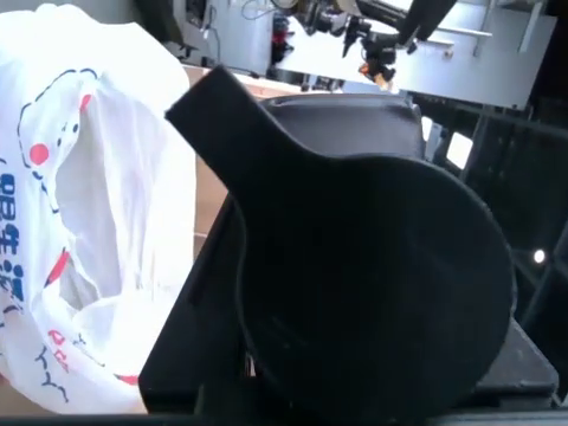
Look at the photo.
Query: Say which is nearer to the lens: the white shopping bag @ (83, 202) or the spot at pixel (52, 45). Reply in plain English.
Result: That would be the spot at pixel (52, 45).
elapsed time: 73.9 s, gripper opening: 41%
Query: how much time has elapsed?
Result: 73.9 s have elapsed.
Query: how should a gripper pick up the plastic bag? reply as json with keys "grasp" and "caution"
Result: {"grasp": "pinch the gathered plastic near the top or a handle and lift slowly", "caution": "the thin plastic can tear or snag, and anything inside may shift"}
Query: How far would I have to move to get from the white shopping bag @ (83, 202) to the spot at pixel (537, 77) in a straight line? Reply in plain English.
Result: Roughly 4.366 meters.
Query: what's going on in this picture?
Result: a dark round object with a straight neck fills the middle of the view, with a white plastic bag with printed designs on the left and what looks like a workspace with equipment in the background.
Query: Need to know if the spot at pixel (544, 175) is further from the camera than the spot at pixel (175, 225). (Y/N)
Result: Y
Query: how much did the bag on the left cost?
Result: i can't tell the bag's price from a photo.
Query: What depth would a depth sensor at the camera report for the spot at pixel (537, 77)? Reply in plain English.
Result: Around 3.639 meters.
